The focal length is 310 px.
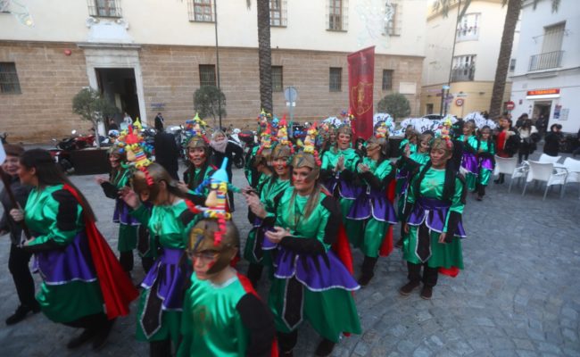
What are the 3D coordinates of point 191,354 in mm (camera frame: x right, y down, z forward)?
(-577, 1031, 1840)

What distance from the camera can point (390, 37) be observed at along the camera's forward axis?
22531 mm

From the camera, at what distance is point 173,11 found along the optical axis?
58.7ft

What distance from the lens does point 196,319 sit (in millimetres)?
1759

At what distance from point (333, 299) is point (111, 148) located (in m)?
3.36

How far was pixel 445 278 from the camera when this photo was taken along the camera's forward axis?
13.7 ft

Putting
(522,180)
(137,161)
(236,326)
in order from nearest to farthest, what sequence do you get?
(236,326), (137,161), (522,180)

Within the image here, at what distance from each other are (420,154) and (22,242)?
5468 mm

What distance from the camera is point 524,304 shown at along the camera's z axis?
11.8ft

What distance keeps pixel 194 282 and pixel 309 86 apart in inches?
813

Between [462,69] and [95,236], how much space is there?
33.7 meters

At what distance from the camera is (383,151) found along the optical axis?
4.13 metres

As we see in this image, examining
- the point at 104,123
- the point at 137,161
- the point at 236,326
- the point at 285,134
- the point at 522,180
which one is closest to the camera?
the point at 236,326

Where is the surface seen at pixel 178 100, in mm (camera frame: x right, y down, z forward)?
(-6700, -4671, 18812)

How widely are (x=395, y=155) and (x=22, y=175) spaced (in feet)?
40.5

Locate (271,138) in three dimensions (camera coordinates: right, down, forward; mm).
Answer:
(-266, -577, 4566)

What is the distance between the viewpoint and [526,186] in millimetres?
8117

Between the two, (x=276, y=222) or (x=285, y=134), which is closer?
(x=276, y=222)

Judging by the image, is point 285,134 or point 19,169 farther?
point 285,134

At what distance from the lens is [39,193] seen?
2.54m

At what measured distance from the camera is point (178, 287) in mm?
2318

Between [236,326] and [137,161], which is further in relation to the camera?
[137,161]

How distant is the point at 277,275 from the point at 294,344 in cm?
67
